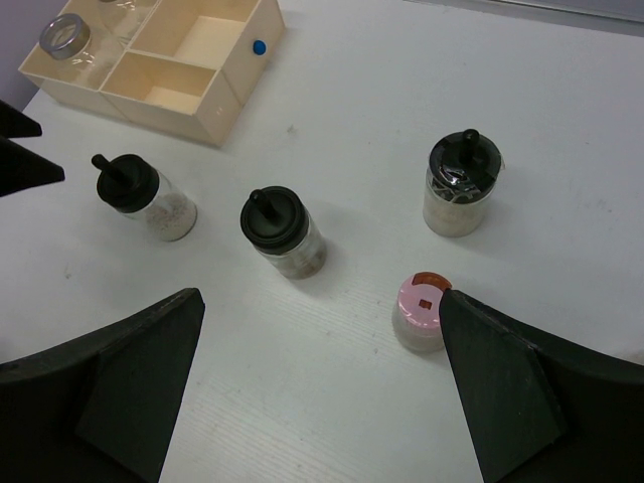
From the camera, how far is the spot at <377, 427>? About 381 millimetres.
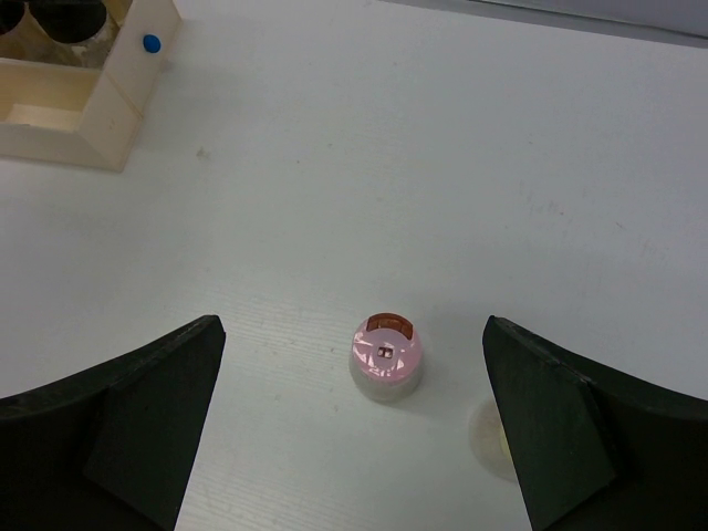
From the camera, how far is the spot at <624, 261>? About 404 millimetres.
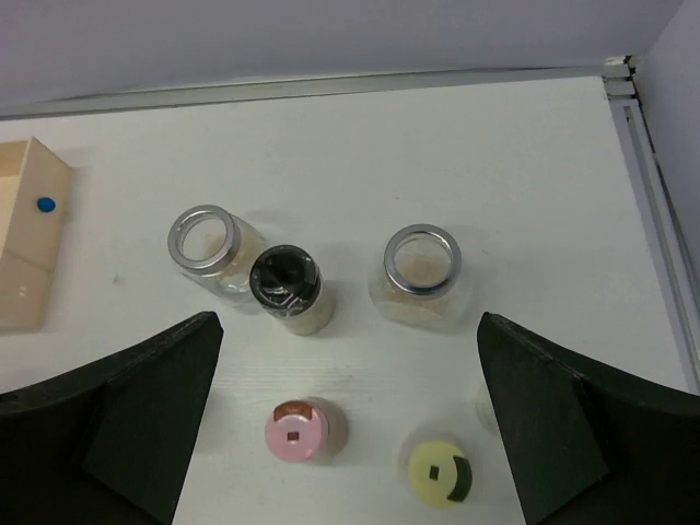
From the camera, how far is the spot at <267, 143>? About 565 millimetres.
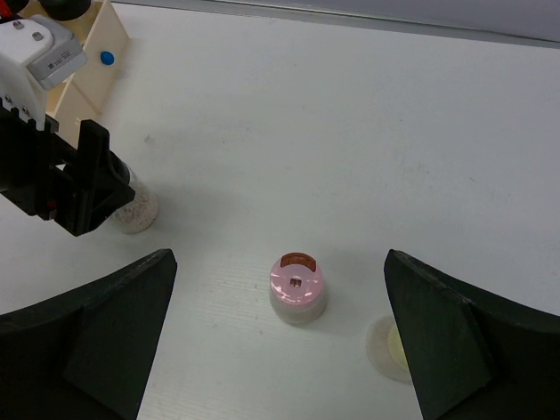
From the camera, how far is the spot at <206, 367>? About 375 millimetres.
